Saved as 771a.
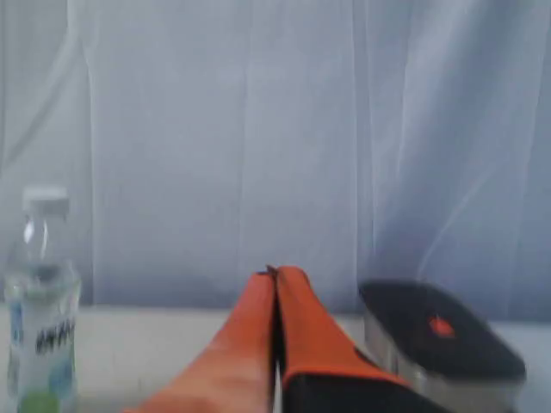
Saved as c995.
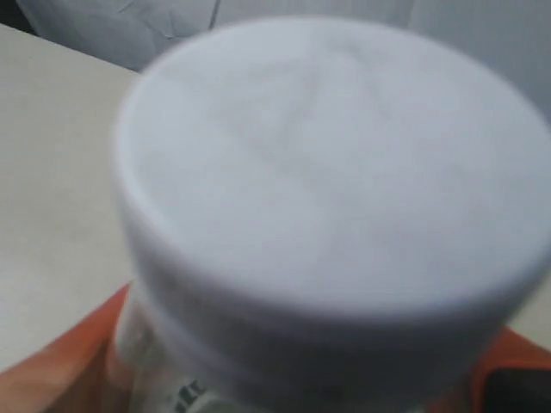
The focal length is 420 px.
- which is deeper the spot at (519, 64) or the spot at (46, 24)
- the spot at (46, 24)
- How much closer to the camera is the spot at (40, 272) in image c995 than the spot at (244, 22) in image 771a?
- 0.394 m
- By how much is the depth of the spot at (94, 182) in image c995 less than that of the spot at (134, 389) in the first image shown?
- 0.169 m
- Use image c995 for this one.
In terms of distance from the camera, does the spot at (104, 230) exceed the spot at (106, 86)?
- no
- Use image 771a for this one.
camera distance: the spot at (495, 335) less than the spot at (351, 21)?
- yes
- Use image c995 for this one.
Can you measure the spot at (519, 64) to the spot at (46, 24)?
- 0.559 m
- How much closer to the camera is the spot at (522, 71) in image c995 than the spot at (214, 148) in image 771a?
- 0.405 m
